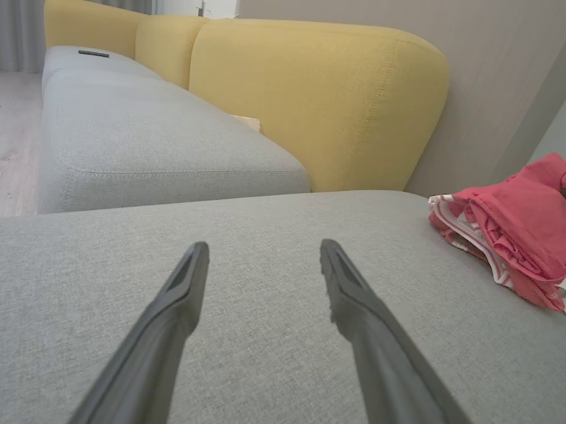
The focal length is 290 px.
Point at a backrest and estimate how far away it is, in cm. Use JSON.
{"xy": [339, 84], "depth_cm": 68.3}
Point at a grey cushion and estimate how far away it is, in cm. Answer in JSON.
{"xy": [19, 293], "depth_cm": 18.2}
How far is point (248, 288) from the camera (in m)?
0.23
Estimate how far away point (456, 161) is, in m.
0.77
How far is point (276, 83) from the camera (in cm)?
87.6
